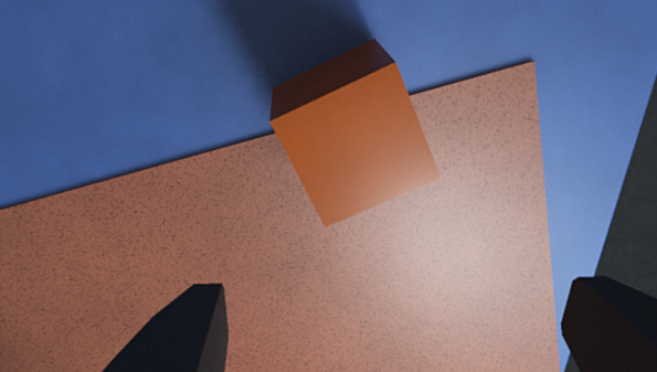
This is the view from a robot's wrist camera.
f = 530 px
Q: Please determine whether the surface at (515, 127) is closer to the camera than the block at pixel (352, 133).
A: no
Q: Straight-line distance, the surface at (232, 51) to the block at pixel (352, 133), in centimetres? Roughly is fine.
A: 8 centimetres
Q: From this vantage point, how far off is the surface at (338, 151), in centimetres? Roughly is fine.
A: 23 centimetres
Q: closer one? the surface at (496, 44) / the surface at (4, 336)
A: the surface at (496, 44)
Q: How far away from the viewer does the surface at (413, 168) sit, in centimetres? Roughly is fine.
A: 24 centimetres
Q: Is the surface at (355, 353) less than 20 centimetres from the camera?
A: no
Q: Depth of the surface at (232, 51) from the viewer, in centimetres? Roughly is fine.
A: 27 centimetres
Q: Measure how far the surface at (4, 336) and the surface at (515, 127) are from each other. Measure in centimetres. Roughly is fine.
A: 34 centimetres
